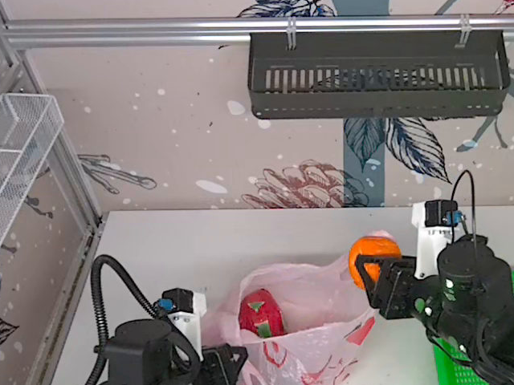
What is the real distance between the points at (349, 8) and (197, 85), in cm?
31.7
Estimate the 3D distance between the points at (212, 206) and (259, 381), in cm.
58.9
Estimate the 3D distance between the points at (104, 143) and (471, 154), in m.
0.741
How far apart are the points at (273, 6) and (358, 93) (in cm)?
21.7
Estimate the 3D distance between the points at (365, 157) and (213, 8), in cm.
40.9
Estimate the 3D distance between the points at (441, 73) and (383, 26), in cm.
13.0
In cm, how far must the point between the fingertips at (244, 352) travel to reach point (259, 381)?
4.6
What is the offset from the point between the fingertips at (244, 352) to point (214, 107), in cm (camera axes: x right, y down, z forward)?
-10.6, -41.9, 30.4
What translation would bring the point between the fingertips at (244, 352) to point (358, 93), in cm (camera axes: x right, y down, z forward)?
16.6, -44.0, 28.5
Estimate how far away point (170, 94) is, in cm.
108.5
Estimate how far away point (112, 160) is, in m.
1.198
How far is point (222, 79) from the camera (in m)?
1.043
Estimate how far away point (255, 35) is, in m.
0.938
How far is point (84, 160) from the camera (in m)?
1.193
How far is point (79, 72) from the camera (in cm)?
104.3
